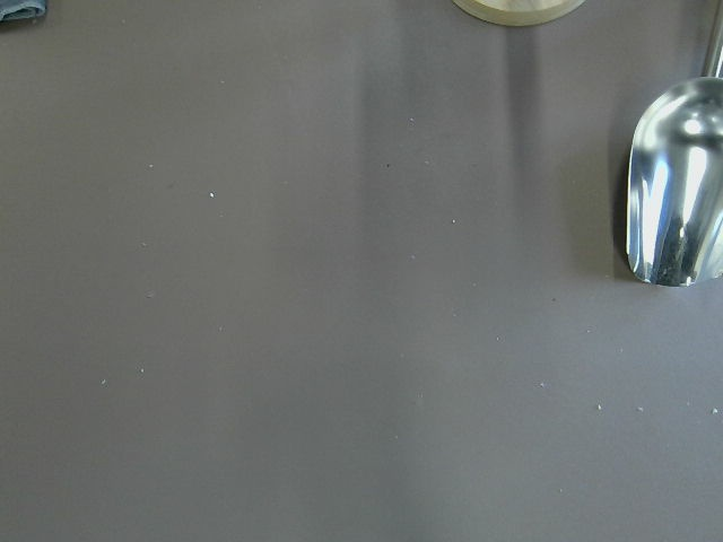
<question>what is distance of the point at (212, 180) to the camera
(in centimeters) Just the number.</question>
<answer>43.9</answer>
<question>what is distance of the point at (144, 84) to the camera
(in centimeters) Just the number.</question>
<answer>46.0</answer>
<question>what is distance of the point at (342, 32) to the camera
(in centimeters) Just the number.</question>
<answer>45.0</answer>
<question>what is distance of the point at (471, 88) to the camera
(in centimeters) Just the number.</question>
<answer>43.1</answer>
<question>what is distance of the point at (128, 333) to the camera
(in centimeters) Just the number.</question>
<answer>42.4</answer>
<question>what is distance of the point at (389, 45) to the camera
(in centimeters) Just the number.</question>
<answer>44.4</answer>
